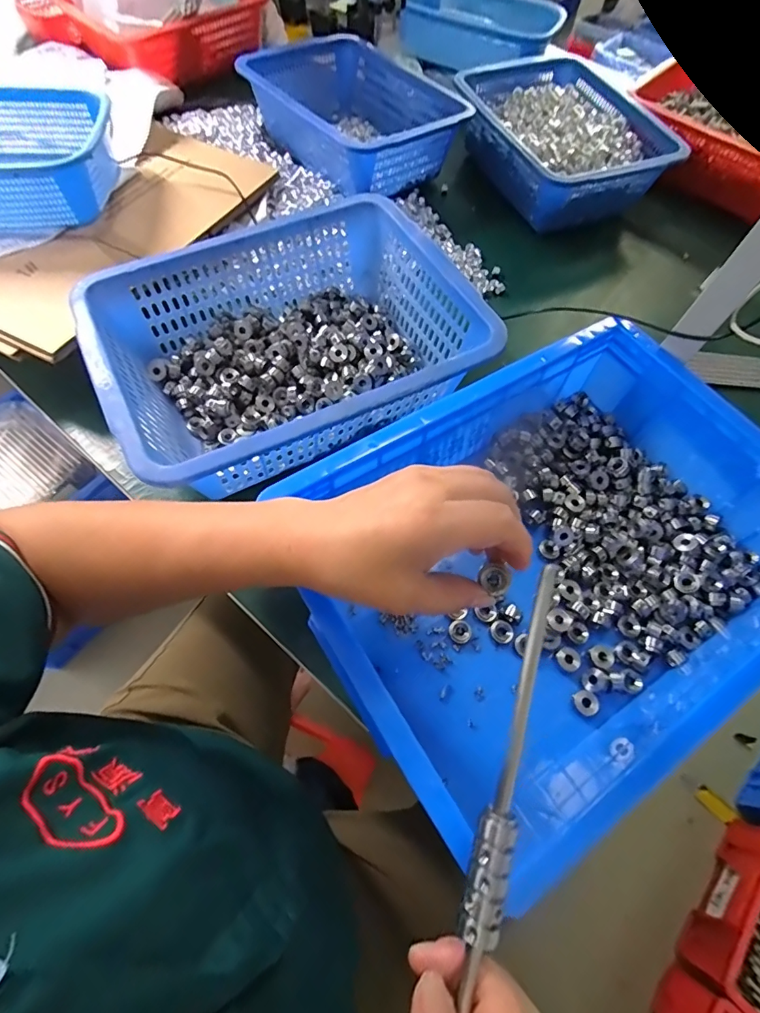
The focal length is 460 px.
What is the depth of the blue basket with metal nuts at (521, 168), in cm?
70.4
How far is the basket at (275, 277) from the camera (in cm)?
47.2
